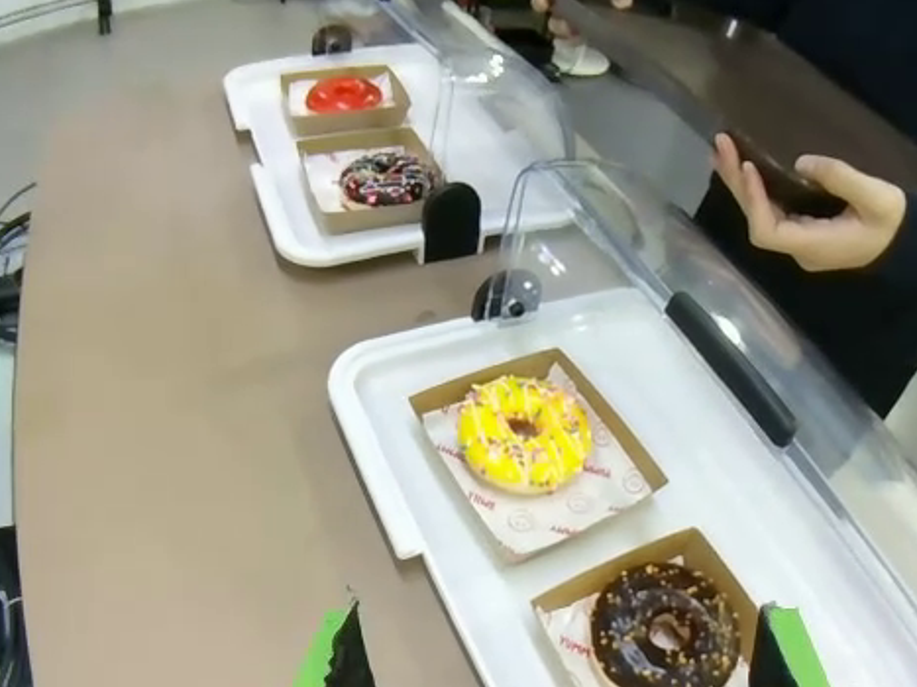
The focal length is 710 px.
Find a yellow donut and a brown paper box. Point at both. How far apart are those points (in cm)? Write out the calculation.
Yellow donut: at (525, 436), depth ≈ 49.5 cm
Brown paper box: at (305, 126), depth ≈ 72.1 cm
Gap across the image ≈ 43.0 cm
Depth gap = 72.1 − 49.5 = 22.6 cm
Total distance = √(gap across the image² + depth gap²) = √(43.0² + 22.6²) = 48.6 cm
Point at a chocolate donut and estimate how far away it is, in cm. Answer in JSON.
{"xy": [658, 603], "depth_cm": 41.1}
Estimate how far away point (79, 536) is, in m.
0.405
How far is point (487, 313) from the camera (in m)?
0.541
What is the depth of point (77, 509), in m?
0.417
